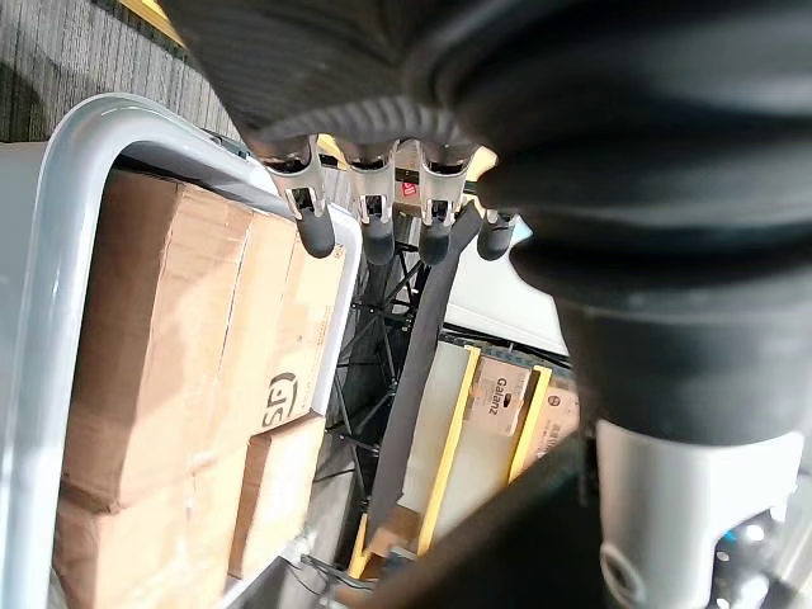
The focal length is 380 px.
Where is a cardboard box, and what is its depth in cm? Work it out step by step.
Location: (283, 456)
Edges: (258, 569), (289, 422)
Size in the image = sqrt((289 - 258)^2 + (569 - 422)^2) = 150 px
True size ≈ 20.4 cm
Distance from the camera = focal length * true size / size in the image = 380 * 20.4 / 150 = 51.7 cm
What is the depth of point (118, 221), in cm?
24.6
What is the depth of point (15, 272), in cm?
20.4
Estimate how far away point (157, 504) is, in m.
0.31
